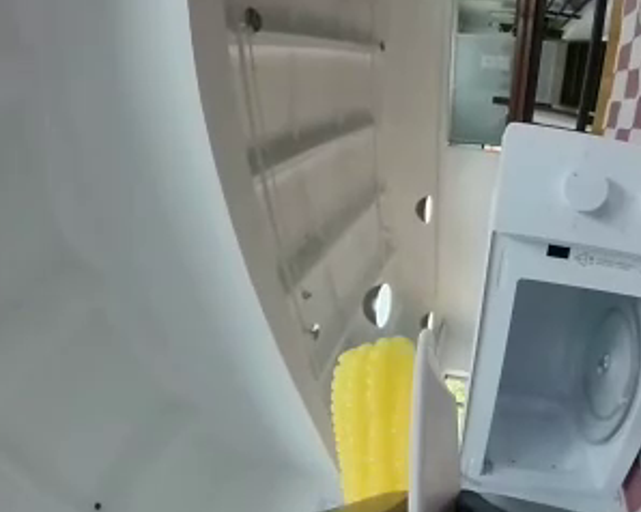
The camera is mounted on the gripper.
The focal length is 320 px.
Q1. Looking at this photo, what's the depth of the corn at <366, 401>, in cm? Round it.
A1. 12 centimetres

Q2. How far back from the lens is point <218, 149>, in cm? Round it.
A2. 144 centimetres

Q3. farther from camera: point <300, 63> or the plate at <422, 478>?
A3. Point <300, 63>

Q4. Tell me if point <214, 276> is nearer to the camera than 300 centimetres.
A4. Yes

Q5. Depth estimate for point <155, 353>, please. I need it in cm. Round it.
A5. 248 centimetres

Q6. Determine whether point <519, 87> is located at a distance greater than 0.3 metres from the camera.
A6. Yes

